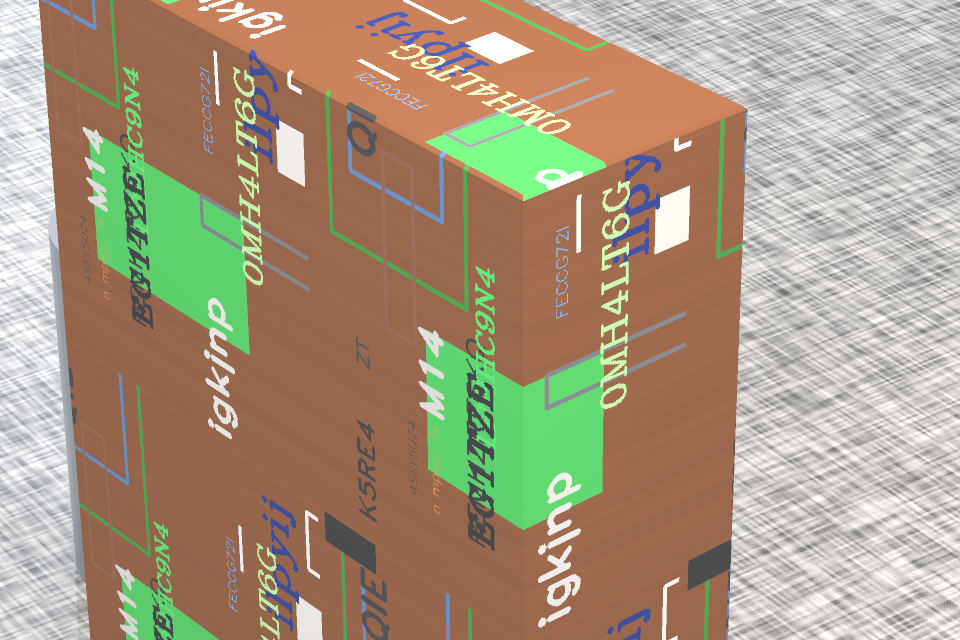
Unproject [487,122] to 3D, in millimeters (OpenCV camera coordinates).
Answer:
(1, -38, 645)

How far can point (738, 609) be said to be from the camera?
0.89 m

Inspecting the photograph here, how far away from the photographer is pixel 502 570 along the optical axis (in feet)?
2.18

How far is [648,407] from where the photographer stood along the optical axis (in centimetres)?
66.6

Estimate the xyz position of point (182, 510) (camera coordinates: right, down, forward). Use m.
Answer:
(-0.068, 0.044, 0.761)

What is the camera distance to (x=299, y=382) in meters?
0.70

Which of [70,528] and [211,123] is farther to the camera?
[70,528]

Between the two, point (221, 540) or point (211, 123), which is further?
point (221, 540)

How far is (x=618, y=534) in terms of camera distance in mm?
675

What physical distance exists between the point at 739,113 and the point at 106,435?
0.656 feet

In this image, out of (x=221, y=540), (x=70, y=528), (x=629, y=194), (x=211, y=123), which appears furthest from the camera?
(x=70, y=528)

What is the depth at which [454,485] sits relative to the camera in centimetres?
66.9

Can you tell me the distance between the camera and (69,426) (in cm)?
88.0

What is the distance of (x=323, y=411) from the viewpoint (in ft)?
2.29

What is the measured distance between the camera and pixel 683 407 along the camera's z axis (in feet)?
2.21

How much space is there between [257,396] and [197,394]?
0.98 inches

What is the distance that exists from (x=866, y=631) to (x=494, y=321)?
27.5 cm

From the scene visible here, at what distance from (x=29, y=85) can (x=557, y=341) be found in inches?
22.26

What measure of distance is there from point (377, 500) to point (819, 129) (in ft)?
1.56

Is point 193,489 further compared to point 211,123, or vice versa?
point 193,489

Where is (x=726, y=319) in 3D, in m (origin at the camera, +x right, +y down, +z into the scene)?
(0.050, 0.000, 0.672)

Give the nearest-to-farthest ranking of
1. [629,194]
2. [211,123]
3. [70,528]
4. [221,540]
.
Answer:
1. [629,194]
2. [211,123]
3. [221,540]
4. [70,528]

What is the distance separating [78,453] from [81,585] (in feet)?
0.39
